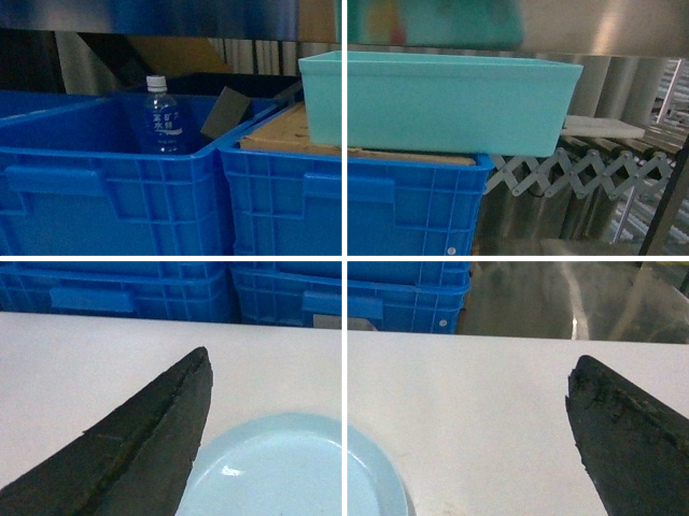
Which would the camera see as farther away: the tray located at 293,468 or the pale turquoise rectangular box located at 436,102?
The pale turquoise rectangular box.

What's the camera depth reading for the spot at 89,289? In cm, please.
54.2 centimetres.

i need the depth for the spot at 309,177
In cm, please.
48.6 centimetres.

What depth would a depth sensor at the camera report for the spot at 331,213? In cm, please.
51.8 centimetres.

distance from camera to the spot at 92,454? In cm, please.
6.7 centimetres.

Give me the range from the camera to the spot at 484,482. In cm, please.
36.8 centimetres.

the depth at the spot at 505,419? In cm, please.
43.3 centimetres.

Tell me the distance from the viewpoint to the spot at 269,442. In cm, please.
38.9 centimetres.

